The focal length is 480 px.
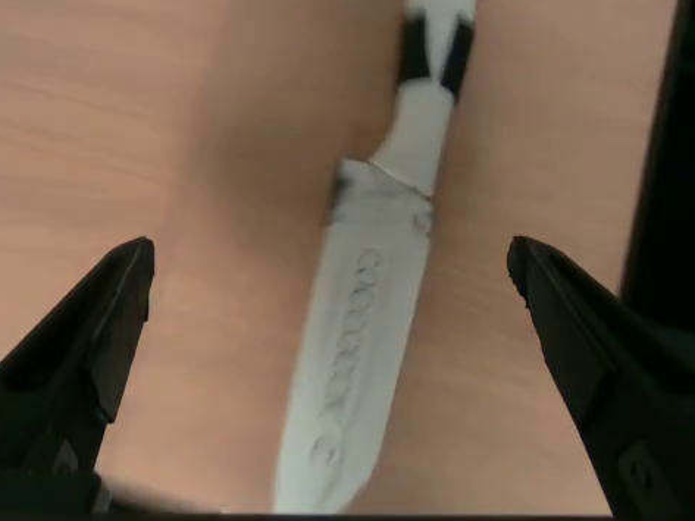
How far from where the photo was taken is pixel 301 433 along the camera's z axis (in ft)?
0.62

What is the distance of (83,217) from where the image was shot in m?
0.21

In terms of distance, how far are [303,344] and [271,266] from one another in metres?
0.04

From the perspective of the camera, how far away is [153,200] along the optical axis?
0.698 feet

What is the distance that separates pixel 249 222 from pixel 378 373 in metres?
0.09

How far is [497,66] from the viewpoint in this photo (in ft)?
0.75

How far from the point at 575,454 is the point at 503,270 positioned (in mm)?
82

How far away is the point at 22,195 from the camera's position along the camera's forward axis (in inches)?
8.24

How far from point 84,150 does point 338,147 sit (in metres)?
0.12

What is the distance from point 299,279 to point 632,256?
0.15 m

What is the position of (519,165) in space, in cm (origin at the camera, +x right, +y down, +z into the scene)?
(7.6, -4.3, 22.4)

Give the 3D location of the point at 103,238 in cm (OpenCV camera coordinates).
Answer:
(-11.1, -1.0, 20.9)

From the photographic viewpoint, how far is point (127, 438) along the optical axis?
0.654ft

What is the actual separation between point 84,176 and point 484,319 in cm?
19.2

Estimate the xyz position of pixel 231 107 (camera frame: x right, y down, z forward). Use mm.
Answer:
(-55, -72, 221)

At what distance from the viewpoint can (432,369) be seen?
21.1 centimetres

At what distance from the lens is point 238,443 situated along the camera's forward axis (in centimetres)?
20.2

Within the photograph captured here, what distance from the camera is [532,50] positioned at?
23.1cm
